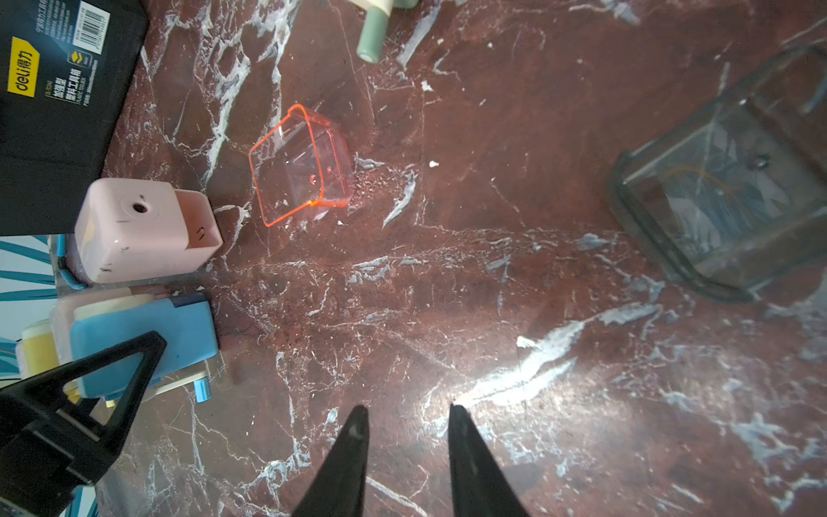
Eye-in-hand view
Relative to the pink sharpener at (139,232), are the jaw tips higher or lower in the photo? Lower
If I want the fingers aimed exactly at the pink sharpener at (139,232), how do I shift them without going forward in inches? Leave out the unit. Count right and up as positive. (-7.5, 0.4)
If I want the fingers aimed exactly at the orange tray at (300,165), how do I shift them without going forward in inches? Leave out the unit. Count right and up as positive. (-3.1, 1.9)
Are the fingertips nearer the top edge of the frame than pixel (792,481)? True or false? True
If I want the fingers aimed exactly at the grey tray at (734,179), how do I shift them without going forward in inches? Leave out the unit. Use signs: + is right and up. (4.8, 2.5)
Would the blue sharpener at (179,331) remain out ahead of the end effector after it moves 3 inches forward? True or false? True
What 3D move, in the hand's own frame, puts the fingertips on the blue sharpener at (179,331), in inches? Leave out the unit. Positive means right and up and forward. (-7.9, -3.2, 5.3)
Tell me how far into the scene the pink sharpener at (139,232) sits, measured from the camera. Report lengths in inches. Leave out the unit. 8.0
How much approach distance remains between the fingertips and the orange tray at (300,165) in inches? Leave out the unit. 6.1
